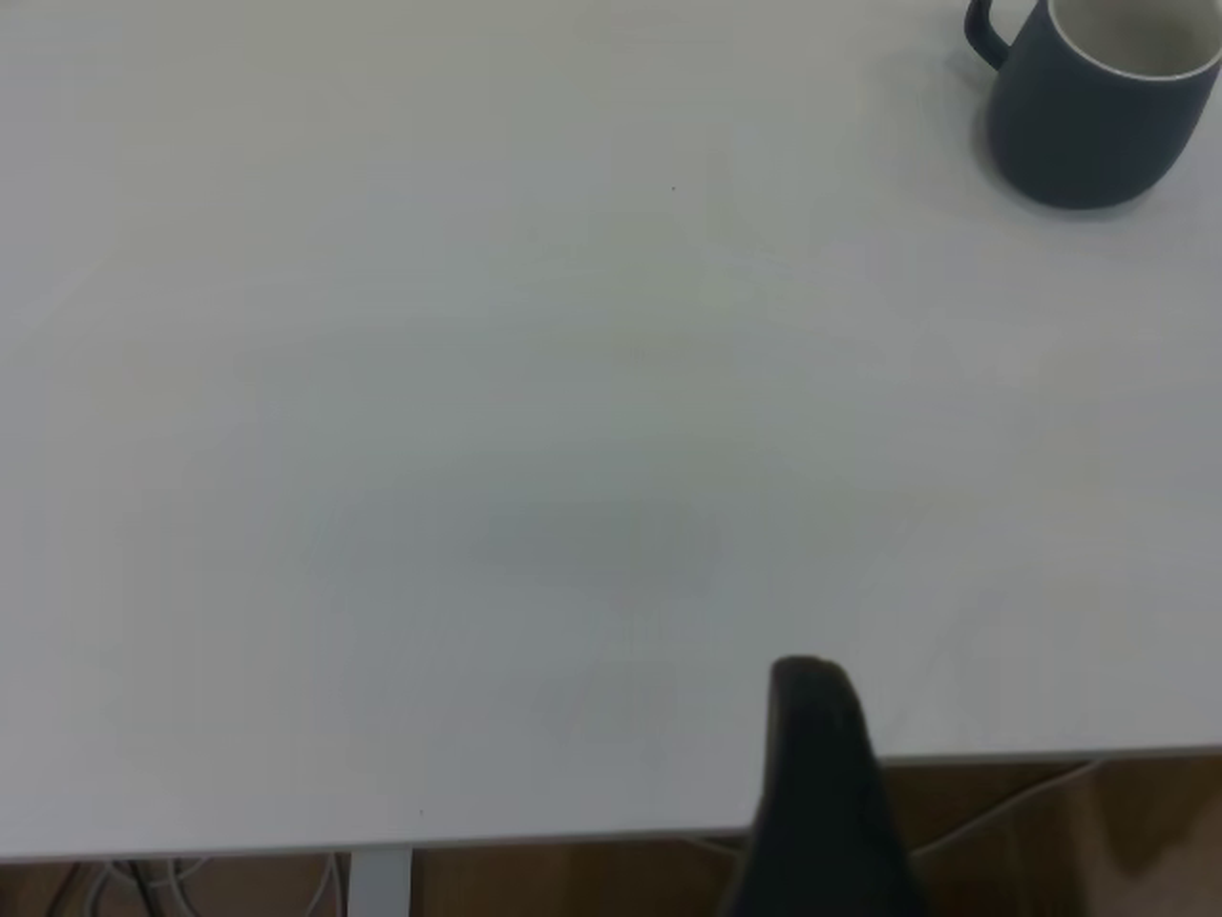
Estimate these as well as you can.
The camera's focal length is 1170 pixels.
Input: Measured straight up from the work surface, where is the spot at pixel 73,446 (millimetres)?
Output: approximately 0mm
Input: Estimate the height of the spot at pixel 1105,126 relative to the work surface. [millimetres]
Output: approximately 63mm
